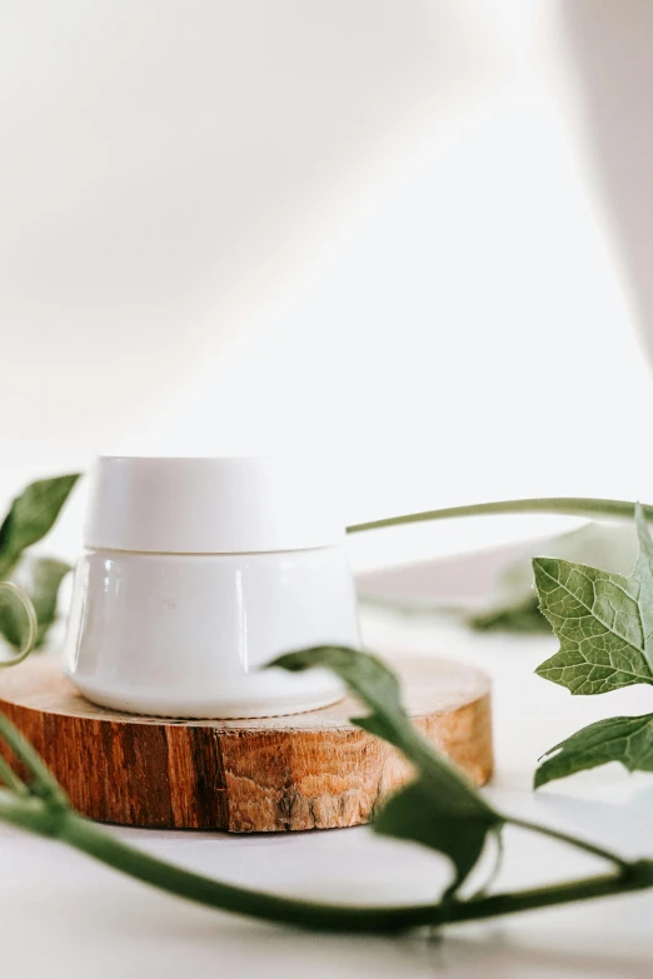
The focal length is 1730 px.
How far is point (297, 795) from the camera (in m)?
0.412
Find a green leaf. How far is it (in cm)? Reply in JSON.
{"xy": [435, 779], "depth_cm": 31.0}
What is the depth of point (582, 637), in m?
0.392
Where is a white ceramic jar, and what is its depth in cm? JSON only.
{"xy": [207, 587], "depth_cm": 42.3}
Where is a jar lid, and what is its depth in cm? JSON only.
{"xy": [209, 504], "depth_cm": 42.4}
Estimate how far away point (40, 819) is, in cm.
31.4
